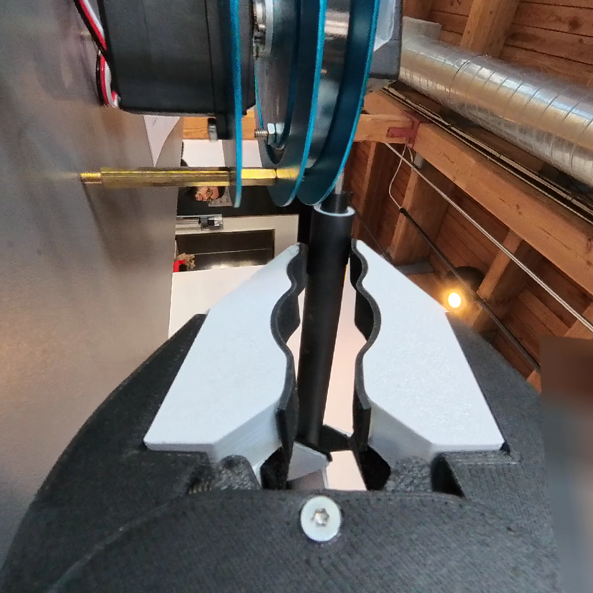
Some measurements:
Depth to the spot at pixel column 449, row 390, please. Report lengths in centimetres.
7
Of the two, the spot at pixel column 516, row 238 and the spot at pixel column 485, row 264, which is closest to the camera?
spot at pixel column 516, row 238
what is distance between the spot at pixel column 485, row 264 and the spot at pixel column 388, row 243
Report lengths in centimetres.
184
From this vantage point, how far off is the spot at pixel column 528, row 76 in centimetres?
165
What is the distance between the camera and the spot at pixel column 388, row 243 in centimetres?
463
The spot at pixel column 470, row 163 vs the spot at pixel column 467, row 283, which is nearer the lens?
spot at pixel column 470, row 163
